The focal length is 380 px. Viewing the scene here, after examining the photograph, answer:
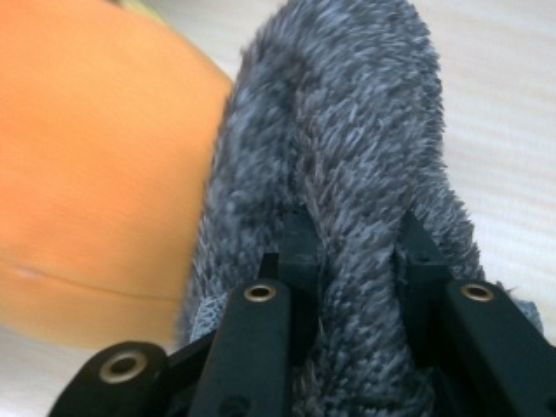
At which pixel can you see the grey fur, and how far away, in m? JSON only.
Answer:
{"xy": [354, 173], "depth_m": 0.082}

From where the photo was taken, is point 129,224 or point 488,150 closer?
point 129,224

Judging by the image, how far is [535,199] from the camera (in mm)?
199

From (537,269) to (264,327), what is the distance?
0.179m

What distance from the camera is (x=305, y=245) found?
8.0cm

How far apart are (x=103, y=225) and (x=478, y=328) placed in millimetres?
113

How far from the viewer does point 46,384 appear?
0.560ft

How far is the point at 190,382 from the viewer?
0.067 m

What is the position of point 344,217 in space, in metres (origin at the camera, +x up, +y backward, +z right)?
(-0.002, -0.081, 0.014)

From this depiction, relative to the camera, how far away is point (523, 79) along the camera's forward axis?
243mm

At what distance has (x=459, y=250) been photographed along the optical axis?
0.095 meters

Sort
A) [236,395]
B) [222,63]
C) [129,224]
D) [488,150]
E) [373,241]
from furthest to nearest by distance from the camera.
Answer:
[222,63], [488,150], [129,224], [373,241], [236,395]

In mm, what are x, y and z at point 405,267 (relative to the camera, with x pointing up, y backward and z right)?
(-12, -74, 26)

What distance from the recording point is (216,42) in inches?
10.64

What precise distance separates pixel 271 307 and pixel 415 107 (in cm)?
5.5

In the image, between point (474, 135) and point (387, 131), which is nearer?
point (387, 131)

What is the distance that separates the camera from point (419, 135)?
0.085 meters
